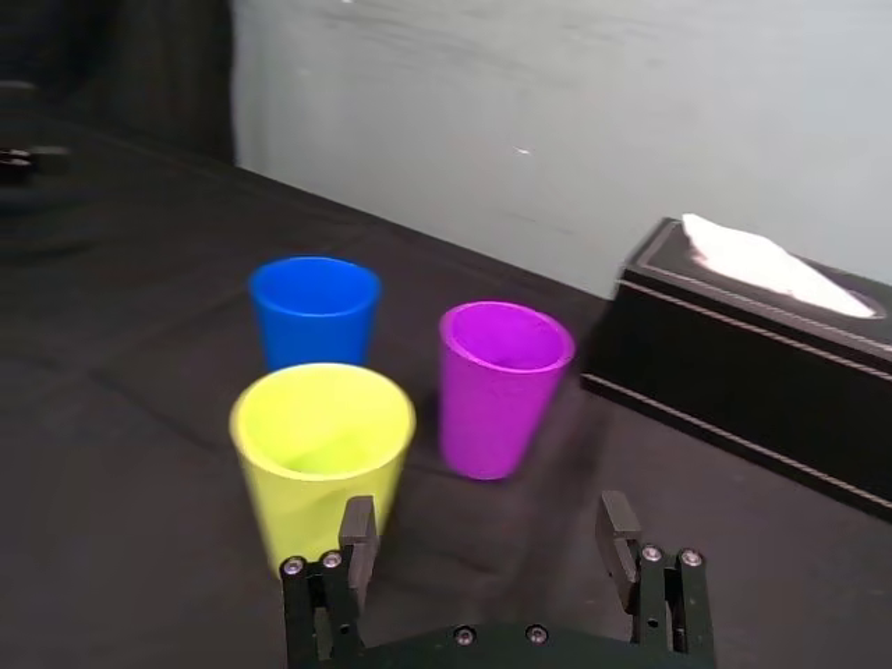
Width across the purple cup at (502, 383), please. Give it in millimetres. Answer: ~57 mm
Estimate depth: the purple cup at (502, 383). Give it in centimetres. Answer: ~24.9 cm
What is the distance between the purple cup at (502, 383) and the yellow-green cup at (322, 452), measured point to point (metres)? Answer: ~0.086 m
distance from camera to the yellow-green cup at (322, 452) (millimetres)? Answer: ~244 mm
